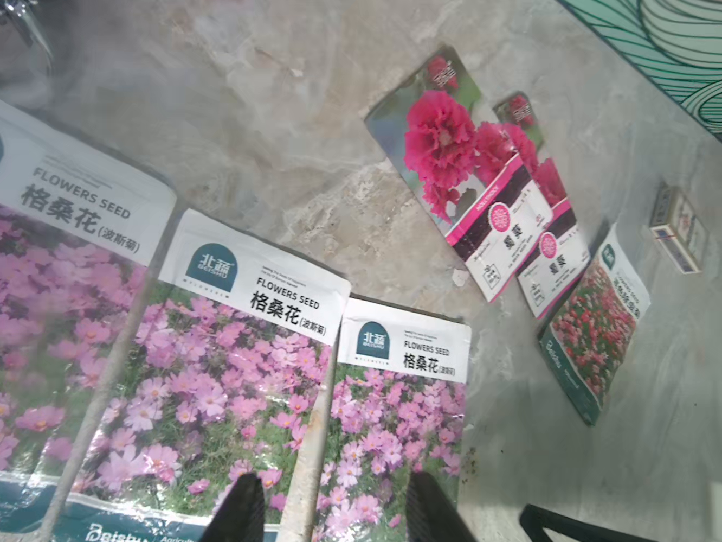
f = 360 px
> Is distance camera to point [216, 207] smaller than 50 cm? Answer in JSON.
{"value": true}
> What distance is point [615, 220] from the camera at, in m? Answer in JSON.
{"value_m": 0.428}
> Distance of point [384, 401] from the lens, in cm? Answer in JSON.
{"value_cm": 25.8}
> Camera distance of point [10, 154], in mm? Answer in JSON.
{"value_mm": 165}
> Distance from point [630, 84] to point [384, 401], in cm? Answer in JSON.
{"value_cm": 48.0}
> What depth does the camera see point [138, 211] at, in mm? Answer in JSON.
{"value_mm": 192}
